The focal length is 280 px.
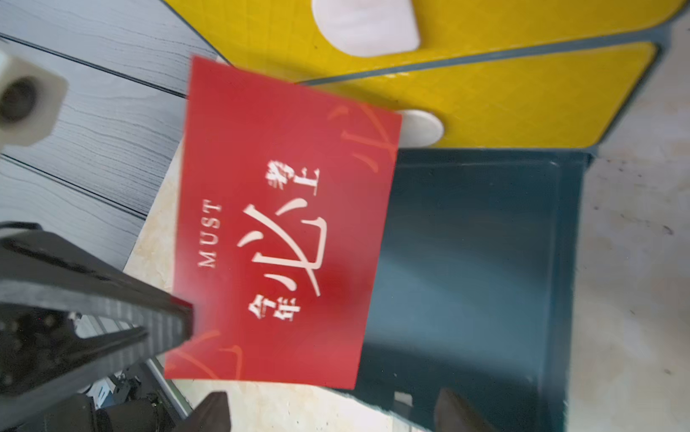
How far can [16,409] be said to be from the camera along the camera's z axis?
0.326 feet

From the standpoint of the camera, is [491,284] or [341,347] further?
[491,284]

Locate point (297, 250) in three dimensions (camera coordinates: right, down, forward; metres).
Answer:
(-0.023, 0.016, 0.134)

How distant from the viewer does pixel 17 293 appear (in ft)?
0.310

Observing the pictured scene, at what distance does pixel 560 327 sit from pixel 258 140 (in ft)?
0.743

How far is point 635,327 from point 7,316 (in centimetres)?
33.0

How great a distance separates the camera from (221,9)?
0.430ft

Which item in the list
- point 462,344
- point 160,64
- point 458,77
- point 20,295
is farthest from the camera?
point 160,64

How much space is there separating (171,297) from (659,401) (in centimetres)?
28.6

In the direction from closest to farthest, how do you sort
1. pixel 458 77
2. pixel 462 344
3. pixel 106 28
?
pixel 458 77
pixel 462 344
pixel 106 28

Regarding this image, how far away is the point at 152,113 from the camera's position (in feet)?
1.655

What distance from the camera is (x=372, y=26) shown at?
4.42 inches

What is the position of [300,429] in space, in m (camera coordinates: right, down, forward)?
(-0.046, 0.200, 0.273)

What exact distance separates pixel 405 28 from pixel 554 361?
21.8 centimetres

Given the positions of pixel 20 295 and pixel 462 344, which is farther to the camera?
pixel 462 344

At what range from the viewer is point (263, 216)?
0.129 meters

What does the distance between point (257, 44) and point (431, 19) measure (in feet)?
0.282

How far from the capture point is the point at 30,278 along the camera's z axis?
0.097 meters

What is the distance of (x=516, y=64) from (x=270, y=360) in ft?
0.535

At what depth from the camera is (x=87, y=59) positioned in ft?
1.409

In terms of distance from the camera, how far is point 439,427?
0.089m

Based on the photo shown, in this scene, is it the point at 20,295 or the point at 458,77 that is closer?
the point at 20,295

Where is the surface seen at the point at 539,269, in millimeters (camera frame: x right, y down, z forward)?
(147, 38, 219)
